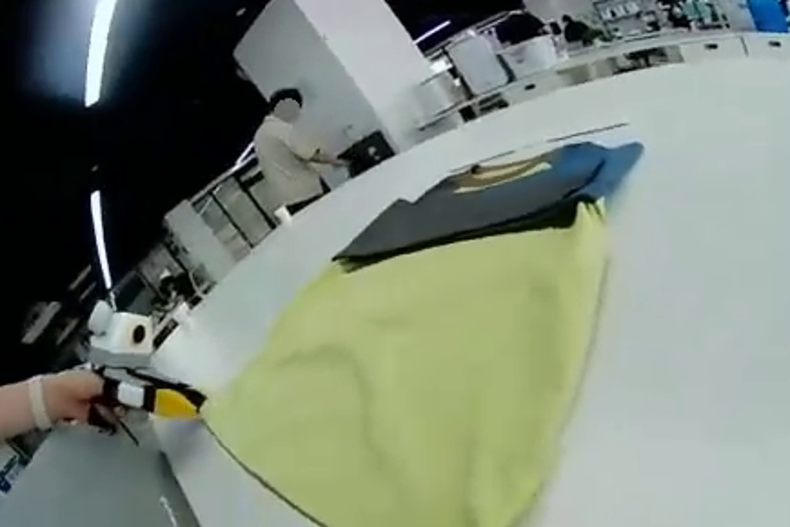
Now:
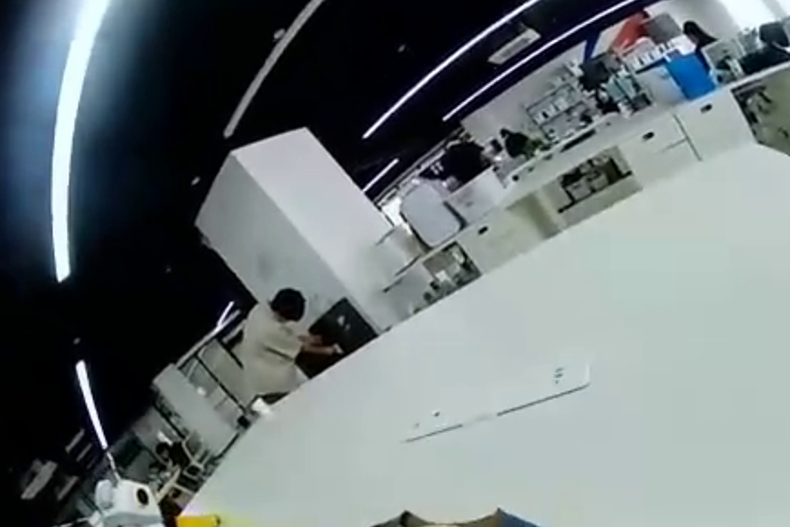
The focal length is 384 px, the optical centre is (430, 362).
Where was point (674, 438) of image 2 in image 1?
[694, 135]
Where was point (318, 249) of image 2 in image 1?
[361, 82]
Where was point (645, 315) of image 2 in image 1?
[676, 101]
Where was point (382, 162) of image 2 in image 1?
[437, 19]
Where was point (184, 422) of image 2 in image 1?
[191, 257]
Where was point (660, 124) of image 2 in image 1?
[725, 40]
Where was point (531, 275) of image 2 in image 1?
[579, 93]
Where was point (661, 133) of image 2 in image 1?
[725, 48]
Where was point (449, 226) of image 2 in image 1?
[497, 78]
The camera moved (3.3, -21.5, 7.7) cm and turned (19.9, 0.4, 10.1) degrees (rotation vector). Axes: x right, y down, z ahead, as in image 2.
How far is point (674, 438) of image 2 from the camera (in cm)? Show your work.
In image 1: (694, 135)
Lens distortion: too large to triangulate
Depth by eye ≈ 24.3 cm
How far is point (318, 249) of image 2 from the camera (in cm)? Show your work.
In image 1: (361, 82)
Lens distortion: too large to triangulate
Depth by eye ≈ 267.6 cm
